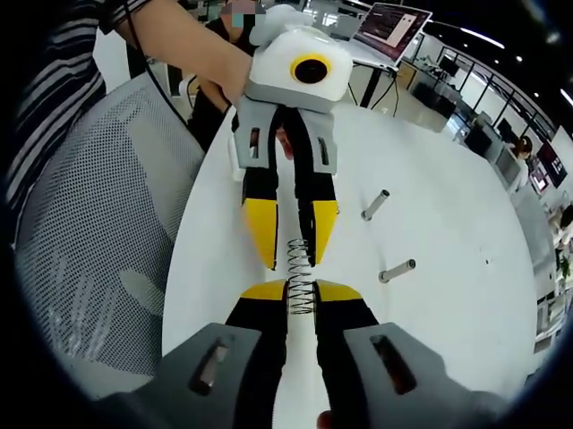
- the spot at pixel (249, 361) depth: 4.1 cm.
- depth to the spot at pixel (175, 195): 23.1 cm.
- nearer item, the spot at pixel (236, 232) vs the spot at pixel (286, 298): The spot at pixel (286, 298).
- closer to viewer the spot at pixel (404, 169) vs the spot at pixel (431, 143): The spot at pixel (404, 169).
